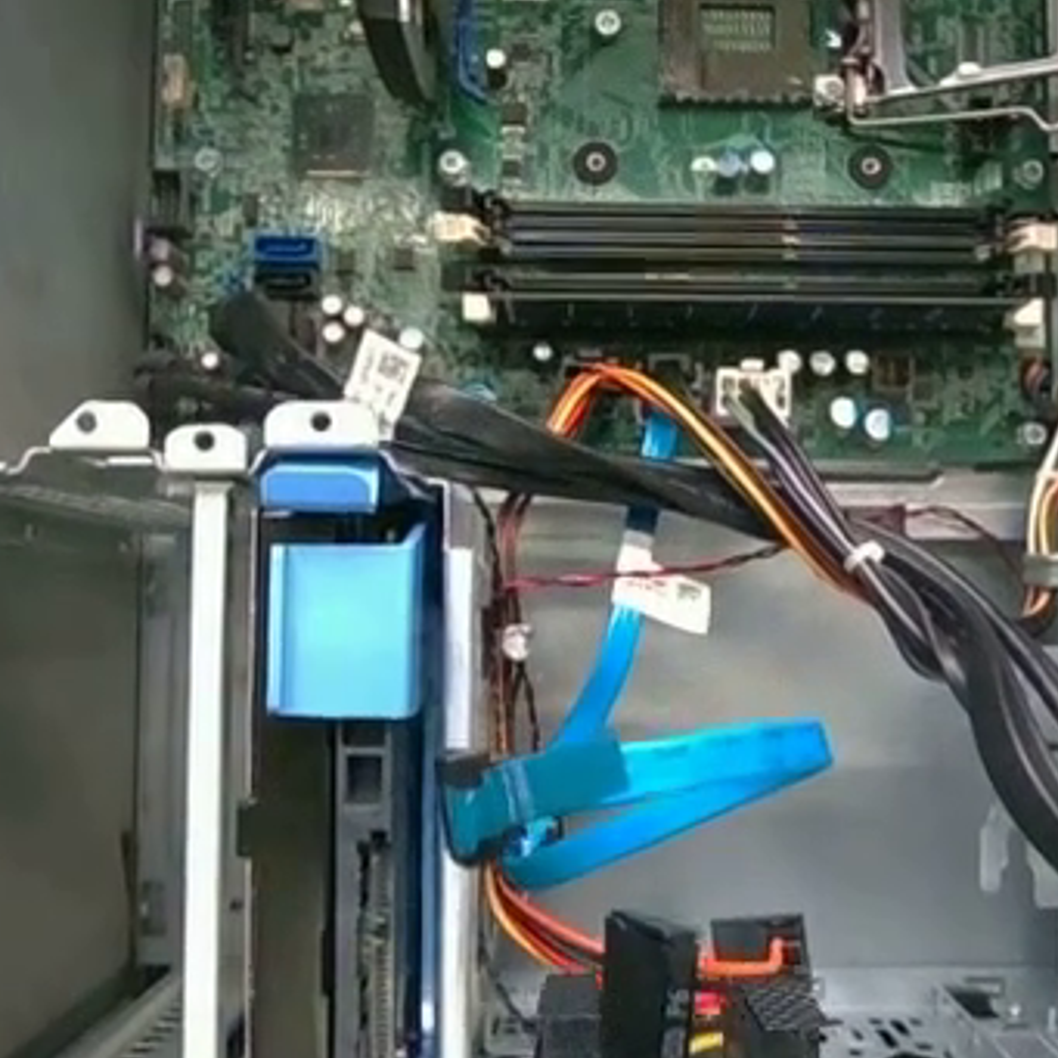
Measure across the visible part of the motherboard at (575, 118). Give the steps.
Actual size ≈ 24.4 cm
Opposite edges: (155, 103), (1054, 137)
Size in pixels = √((1054 − 155)² + (137 − 103)²) = 900 px
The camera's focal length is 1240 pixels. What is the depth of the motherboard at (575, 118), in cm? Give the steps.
Distance = focal length × actual size / size in pixels = 1240 × 24.4 / 900 = 33.6 cm
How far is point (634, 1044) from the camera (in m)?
0.164
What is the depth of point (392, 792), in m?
0.192
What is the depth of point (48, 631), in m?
0.277
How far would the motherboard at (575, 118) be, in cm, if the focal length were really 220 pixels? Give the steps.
Distance = focal length × actual size / size in pixels = 220 × 24.4 / 900 = 6.0 cm
